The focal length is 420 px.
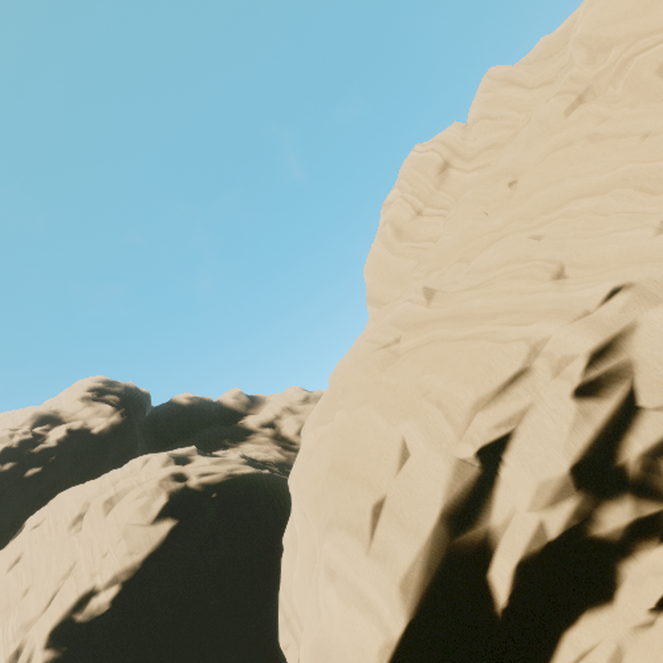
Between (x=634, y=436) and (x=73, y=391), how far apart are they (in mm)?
85080

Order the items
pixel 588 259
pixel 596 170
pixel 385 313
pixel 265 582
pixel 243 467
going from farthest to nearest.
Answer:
pixel 243 467 > pixel 265 582 > pixel 385 313 > pixel 596 170 > pixel 588 259

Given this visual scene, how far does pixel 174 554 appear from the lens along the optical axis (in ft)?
138

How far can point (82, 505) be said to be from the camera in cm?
4665

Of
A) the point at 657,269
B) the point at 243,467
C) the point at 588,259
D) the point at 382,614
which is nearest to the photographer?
the point at 382,614

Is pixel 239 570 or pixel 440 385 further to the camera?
pixel 239 570

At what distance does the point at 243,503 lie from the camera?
49.3m

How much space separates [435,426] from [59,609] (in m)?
44.8

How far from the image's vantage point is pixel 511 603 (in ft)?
26.2

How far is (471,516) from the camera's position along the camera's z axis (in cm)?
842

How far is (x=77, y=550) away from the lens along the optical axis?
42185 millimetres

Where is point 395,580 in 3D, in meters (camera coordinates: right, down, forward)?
(1.28, 4.96, 8.13)

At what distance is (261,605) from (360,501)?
142ft

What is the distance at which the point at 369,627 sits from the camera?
825cm

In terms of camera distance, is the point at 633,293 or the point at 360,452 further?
the point at 360,452

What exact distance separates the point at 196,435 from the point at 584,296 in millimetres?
75760

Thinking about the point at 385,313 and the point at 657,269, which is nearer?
the point at 657,269

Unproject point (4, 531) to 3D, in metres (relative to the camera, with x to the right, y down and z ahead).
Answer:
(-41.50, 25.41, 51.54)

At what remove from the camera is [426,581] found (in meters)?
8.09

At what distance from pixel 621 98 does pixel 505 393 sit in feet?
45.4

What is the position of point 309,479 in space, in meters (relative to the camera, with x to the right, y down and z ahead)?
(-0.62, 4.24, 11.82)

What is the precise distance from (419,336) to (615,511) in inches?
225

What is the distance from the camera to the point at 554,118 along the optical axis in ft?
57.4
